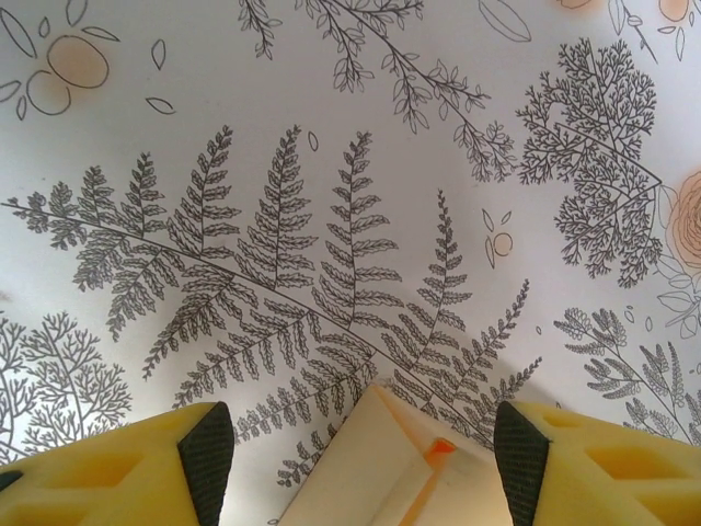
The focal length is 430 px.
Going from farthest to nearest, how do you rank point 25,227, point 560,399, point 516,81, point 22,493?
1. point 560,399
2. point 516,81
3. point 25,227
4. point 22,493

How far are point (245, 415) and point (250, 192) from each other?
0.063 meters

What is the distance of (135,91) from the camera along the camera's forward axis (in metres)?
0.104

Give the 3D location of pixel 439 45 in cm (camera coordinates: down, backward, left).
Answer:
(-6.3, -12.3, -2.5)

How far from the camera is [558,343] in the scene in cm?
14.8

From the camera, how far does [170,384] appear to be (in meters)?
0.114

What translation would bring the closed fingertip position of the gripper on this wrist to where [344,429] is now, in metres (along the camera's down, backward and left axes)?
(0.016, -0.035, 0.005)

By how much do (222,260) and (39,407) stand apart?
0.191ft

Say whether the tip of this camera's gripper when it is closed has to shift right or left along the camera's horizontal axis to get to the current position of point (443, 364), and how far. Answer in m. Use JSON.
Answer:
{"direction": "right", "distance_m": 0.027}

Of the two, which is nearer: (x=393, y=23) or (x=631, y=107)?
(x=393, y=23)

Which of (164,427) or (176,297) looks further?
(176,297)

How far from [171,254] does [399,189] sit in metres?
0.065

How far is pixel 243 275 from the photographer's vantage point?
0.116 meters

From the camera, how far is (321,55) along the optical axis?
4.52 inches

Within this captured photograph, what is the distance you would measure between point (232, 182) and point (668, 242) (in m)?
0.155

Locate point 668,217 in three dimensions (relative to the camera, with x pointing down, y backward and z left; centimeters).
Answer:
(-1.7, -15.5, -11.5)

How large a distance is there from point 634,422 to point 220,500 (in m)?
0.155

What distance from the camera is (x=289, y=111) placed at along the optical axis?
11.4 centimetres

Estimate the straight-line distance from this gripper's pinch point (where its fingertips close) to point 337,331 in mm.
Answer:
36

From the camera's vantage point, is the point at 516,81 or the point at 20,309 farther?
the point at 516,81

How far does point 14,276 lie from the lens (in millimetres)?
102

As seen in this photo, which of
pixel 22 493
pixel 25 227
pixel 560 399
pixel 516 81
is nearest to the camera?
pixel 22 493

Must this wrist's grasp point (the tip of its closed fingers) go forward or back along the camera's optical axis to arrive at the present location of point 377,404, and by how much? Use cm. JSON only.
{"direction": "forward", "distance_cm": 3.4}

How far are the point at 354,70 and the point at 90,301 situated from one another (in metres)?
0.092

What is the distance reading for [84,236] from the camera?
0.105 metres

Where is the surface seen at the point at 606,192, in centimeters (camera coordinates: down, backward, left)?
(-2.5, -14.6, -8.7)

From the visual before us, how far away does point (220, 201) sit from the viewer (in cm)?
11.2
